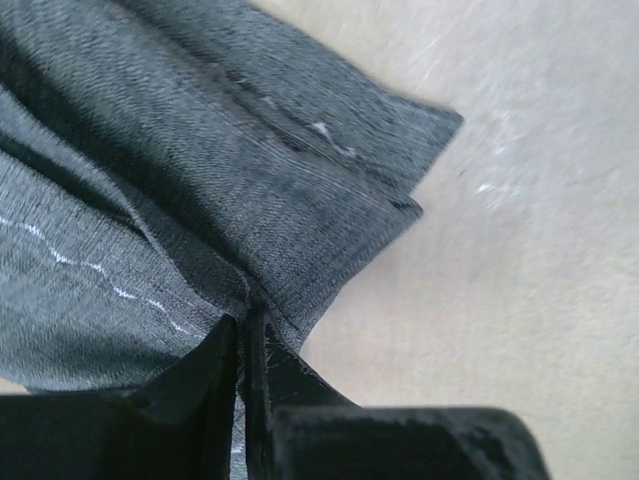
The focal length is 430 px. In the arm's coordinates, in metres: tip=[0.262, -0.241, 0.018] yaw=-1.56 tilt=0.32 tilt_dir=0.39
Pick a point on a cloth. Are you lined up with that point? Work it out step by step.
Cloth: pixel (132, 167)
Spot straight below the gripper: (253, 301)
Gap right in the picture ≈ -0.036 m
Gap up in the picture ≈ 0.050 m
Picture right, in the arm's axes = (cos(yaw), sin(yaw)) = (cos(-1.56), sin(-1.56)) = (0.011, -1.000)
Picture up, in the arm's axes = (-sin(yaw), cos(yaw)) = (1.000, 0.011)
Move = gap right × picture right + gap up × picture up = -0.036 × (0.011, -1.000) + 0.050 × (1.000, 0.011) = (0.050, 0.037) m
New position = tip + move = (0.262, -0.241) + (0.050, 0.037) = (0.312, -0.204) m
Length of the move = √(0.050² + 0.037²) = 0.062 m
Lined up (within 0.02 m)? 0.062 ≥ 0.02, so no
